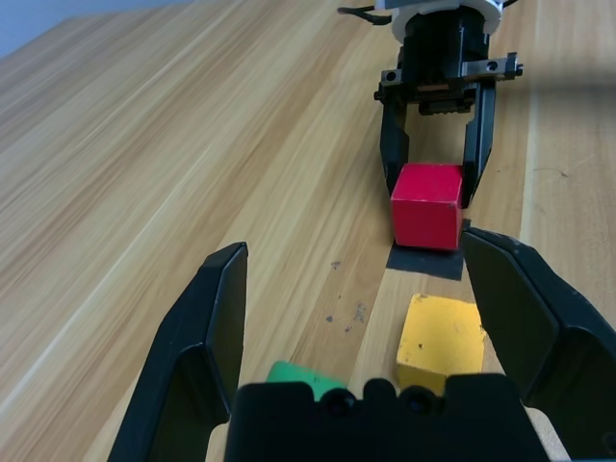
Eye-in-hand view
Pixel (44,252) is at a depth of 0.35 meters.
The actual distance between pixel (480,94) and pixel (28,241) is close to 0.41 meters.
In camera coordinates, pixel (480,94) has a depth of 0.24 meters.
